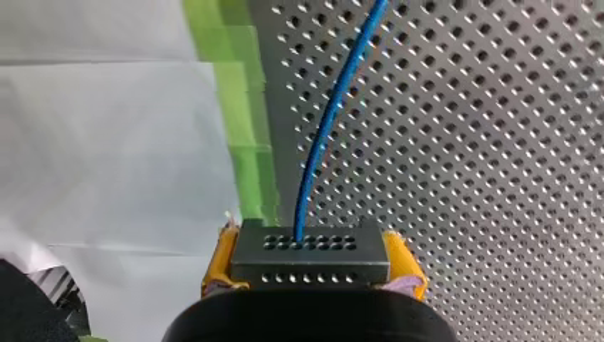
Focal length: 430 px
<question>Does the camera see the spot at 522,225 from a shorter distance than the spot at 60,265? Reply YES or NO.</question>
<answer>YES</answer>
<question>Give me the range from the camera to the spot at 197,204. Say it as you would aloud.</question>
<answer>forty-six centimetres</answer>
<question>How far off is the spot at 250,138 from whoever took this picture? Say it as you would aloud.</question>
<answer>forty centimetres</answer>
